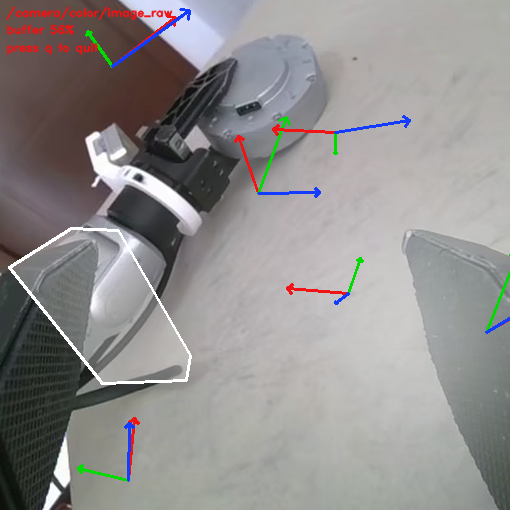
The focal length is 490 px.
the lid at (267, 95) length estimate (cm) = 9.7
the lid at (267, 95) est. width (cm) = 6.6
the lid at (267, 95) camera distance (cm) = 32.7
